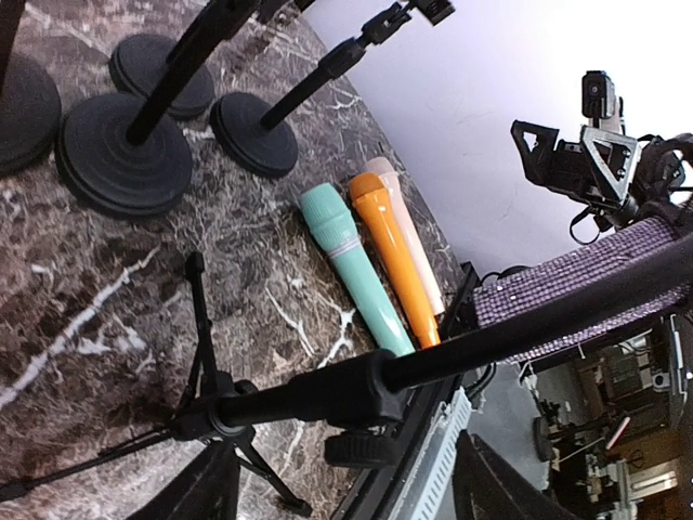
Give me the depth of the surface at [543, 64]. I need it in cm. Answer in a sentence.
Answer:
Along the camera's viewing axis, the surface at [543, 64] is 57.7 centimetres out.
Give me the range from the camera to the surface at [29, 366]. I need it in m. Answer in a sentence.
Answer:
The surface at [29, 366] appears at a camera distance of 0.143 metres.
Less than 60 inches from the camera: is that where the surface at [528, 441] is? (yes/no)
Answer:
Yes
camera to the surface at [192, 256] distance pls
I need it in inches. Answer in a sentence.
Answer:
From the viewpoint of this photo, the surface at [192, 256] is 9.7 inches away.
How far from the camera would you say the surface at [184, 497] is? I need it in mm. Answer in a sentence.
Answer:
In this image, the depth of the surface at [184, 497] is roughly 61 millimetres.
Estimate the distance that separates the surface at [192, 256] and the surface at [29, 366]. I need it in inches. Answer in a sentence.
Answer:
A straight line from the surface at [192, 256] to the surface at [29, 366] would be 5.3 inches long.
